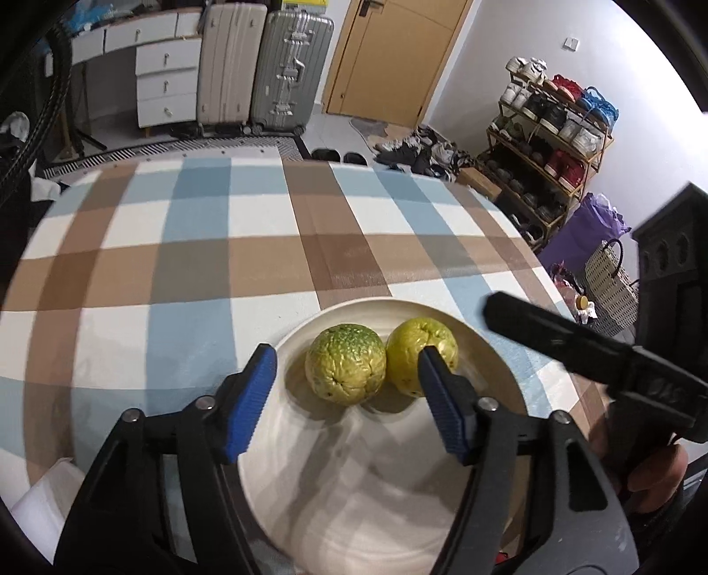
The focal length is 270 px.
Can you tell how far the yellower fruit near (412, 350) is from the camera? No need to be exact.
14 cm
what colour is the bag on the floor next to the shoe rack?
The bag by the shoe rack is purple.
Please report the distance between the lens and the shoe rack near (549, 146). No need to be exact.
102 cm
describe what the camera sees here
A gripper is over a plate with two round fruits on a checked tablecloth, with suitcases, drawers, a door and a shoe rack in the background.
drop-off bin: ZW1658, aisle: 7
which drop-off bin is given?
ZW1658
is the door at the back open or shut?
looks shut
